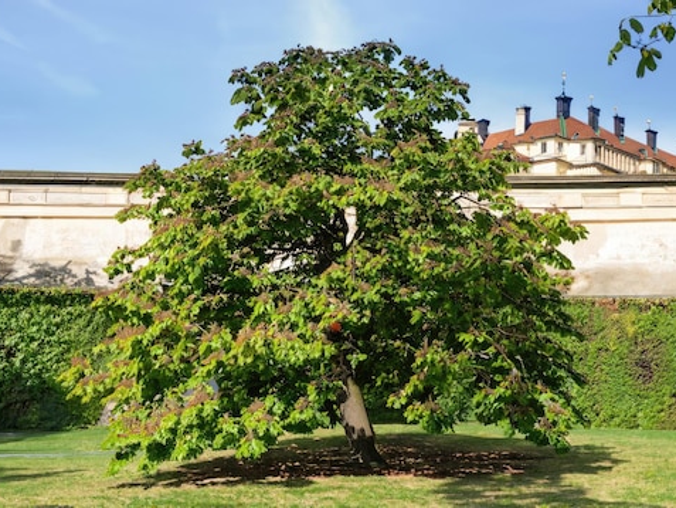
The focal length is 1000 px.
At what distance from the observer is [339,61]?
14.6m

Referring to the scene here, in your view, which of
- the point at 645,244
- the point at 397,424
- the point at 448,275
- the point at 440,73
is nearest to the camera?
the point at 448,275

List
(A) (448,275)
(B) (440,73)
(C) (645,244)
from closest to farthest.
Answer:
1. (A) (448,275)
2. (B) (440,73)
3. (C) (645,244)

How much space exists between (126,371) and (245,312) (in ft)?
5.75

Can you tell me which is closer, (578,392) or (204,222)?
(204,222)

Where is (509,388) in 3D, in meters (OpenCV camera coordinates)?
(2.23, 1.74, 12.94)

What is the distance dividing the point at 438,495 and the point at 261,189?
4.40 m

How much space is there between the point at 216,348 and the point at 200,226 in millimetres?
1875

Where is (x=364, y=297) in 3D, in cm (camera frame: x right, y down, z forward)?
(33, 53, 1231)

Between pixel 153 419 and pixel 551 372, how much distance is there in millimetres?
5773

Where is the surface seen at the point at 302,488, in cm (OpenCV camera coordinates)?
(-45, 298, 1263)

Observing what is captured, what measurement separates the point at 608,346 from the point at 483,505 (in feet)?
44.7

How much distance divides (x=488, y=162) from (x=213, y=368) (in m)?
4.57

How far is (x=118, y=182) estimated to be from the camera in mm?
31148

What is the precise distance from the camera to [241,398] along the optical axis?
12629mm

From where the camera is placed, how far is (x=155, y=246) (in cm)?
1286

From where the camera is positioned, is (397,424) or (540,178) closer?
(397,424)

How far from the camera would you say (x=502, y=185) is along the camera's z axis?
14.1 meters

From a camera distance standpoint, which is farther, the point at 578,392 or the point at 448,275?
the point at 578,392

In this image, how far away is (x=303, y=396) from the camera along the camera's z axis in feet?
42.0

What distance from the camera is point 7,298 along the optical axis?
81.0ft

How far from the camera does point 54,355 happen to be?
24632 mm

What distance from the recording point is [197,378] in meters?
12.3
